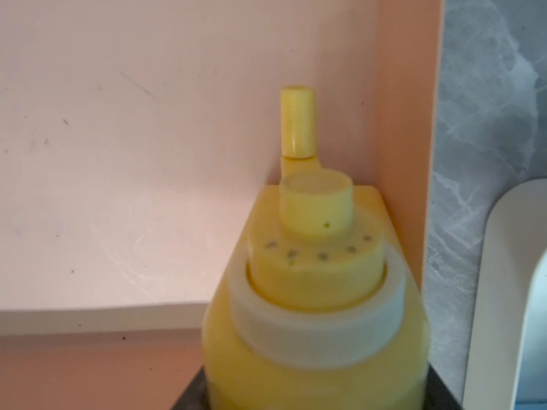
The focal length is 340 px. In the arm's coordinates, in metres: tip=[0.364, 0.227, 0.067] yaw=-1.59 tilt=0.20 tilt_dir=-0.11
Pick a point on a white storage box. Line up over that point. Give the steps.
White storage box: at (487, 297)
Spot straight below the gripper: (317, 265)
Offset right in the picture ≈ 0.070 m
Offset up in the picture ≈ -0.008 m
Picture right, in the arm's axes = (cos(yaw), sin(yaw)) = (cos(-1.59), sin(-1.59)) = (-0.019, -1.000)
Picture up, in the arm's axes = (-sin(yaw), cos(yaw)) = (1.000, -0.019)
Move = offset right · picture right + offset up · picture up = 0.070 · (-0.019, -1.000) + (-0.008) · (1.000, -0.019) = (-0.009, -0.070) m
Goal = tip + move = (0.364, 0.227) + (-0.009, -0.070) = (0.355, 0.157) m
Length of the move = √((-0.009)² + (-0.070)²) = 0.071 m
Lined up already (within 0.02 m)? 0.071 ≥ 0.02, so no
